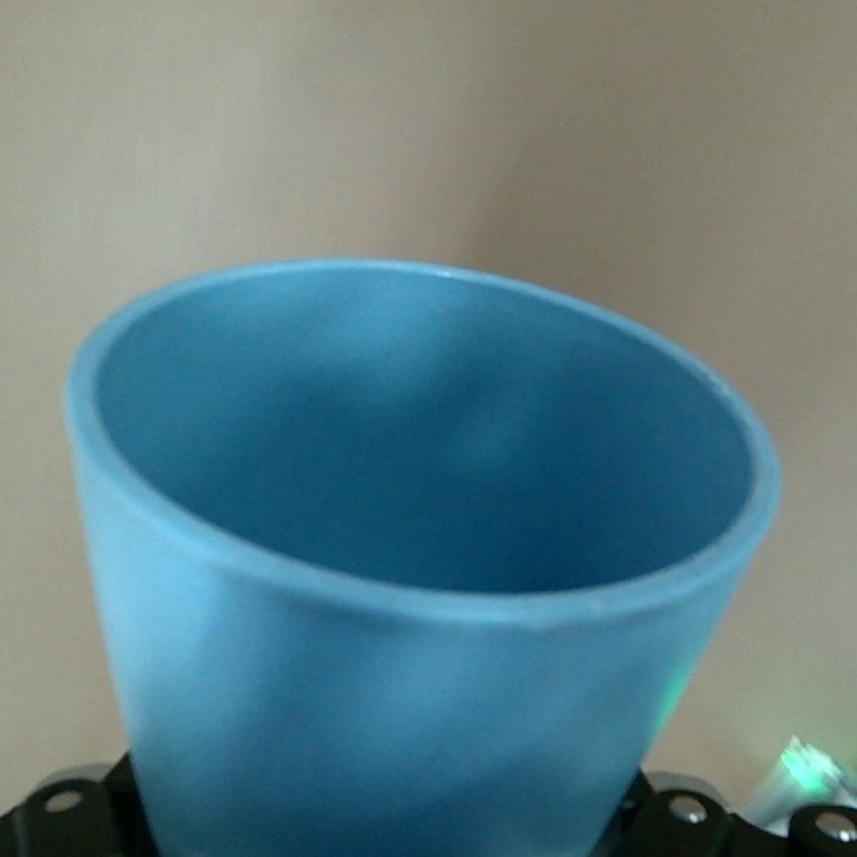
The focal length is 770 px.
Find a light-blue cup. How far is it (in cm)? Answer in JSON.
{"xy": [426, 523], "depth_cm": 14.7}
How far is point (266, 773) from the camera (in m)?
0.08
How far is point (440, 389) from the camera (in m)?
0.14
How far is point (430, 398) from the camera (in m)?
0.14
